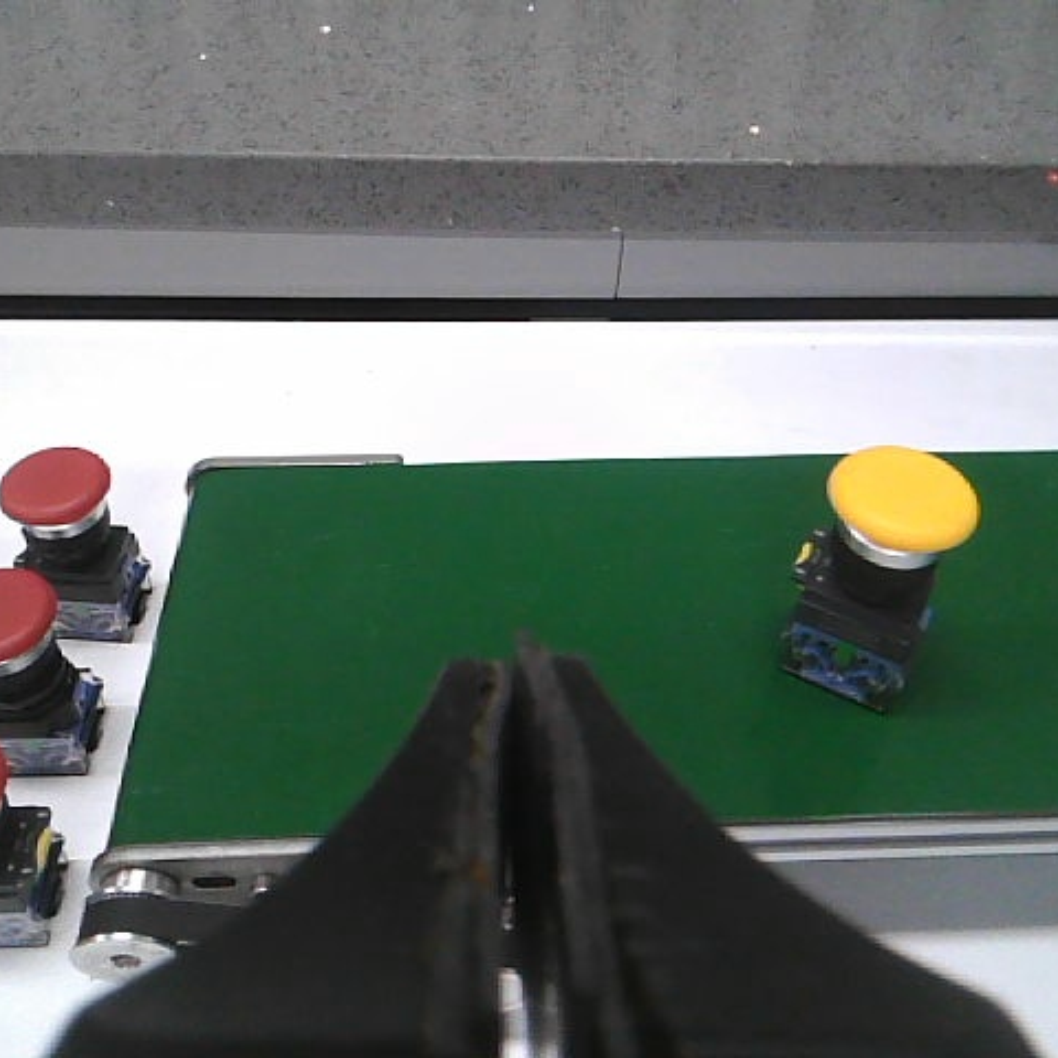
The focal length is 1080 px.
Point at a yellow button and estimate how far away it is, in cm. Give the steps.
Position in the image: (904, 497)
Opposite edges: (829, 499), (977, 499)
Size in pixels = 977 - 829 = 148 px
Physical size ~ 3.9 cm
Depth = focal length * physical size / size in pixels = 1080 * 3.9 / 148 = 28.5 cm
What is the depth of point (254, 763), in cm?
31.3
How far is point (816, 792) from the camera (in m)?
0.31
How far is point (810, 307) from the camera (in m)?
0.60
